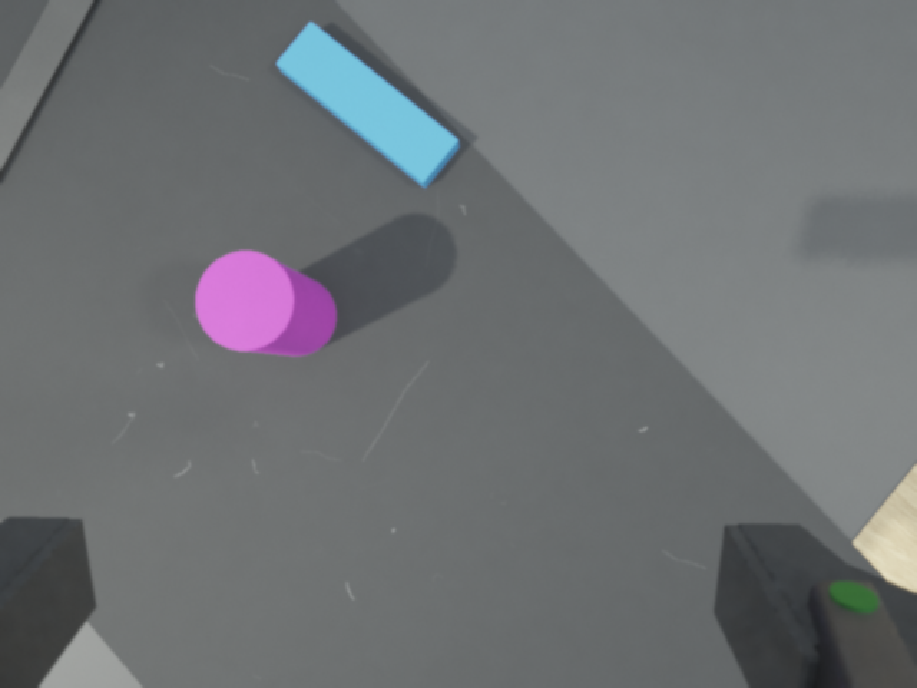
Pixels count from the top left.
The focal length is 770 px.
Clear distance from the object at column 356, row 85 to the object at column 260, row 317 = 56 mm
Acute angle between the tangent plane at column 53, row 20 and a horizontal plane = 0 deg
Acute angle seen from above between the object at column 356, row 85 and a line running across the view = 40 deg
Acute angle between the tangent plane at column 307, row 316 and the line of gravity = 0 deg
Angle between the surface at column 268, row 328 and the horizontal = 0 deg
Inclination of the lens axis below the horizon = 86 deg
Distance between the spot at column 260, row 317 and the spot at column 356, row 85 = 111 mm
